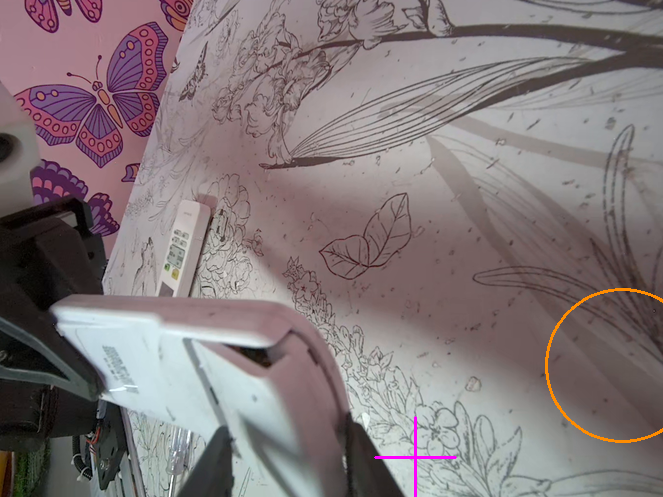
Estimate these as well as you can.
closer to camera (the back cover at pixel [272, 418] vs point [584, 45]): the back cover at pixel [272, 418]
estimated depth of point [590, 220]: 13.7 cm
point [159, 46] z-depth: 58.2 cm
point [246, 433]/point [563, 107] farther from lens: point [563, 107]
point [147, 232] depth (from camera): 46.5 cm
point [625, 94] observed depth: 13.9 cm
